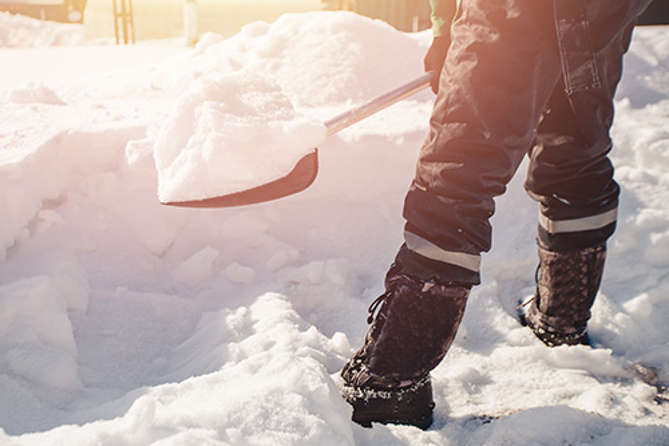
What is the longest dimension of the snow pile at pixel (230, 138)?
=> About 1.2 ft.
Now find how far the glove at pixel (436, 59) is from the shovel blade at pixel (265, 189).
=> About 2.0 ft.
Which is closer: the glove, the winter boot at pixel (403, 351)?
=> The winter boot.
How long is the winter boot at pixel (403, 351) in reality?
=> About 1.1 ft.
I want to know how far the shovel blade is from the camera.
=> About 6.8 ft.
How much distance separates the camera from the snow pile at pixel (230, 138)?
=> About 6.6 ft.
